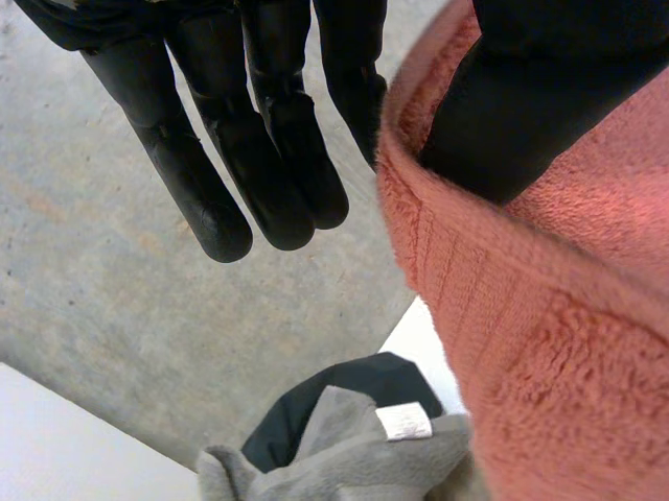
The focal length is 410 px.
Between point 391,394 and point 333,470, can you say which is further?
point 391,394

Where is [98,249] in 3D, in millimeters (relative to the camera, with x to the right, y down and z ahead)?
(-368, -6, 634)

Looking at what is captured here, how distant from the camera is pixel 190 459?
687 millimetres

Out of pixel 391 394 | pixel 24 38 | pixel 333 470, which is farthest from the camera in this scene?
pixel 24 38

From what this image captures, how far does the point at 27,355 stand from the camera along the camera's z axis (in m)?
0.615

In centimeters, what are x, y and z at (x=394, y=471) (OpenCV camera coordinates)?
(4.9, 18.2, 34.1)

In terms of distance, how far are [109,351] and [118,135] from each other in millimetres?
341

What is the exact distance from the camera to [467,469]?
0.402 metres

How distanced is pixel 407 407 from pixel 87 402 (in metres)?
0.525

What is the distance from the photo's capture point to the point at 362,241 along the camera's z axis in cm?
75.0

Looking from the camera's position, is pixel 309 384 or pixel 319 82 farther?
pixel 319 82

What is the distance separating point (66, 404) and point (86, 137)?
1.338 ft

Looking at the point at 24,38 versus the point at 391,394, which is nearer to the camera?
the point at 391,394

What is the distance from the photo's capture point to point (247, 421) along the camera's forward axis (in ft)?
2.327

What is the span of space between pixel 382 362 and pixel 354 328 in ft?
0.758

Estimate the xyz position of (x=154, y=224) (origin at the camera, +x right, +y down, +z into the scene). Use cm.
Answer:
(-29.0, -4.7, 65.5)

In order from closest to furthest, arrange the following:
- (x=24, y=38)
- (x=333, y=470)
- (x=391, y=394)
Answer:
(x=333, y=470) → (x=391, y=394) → (x=24, y=38)

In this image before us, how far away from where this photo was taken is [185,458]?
2.244ft

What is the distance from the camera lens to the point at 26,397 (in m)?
0.586

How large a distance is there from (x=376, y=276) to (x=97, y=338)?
475 mm

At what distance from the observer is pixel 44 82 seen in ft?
1.984

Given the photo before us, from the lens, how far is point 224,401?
2.287 ft

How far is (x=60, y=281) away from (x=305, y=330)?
39.5 cm
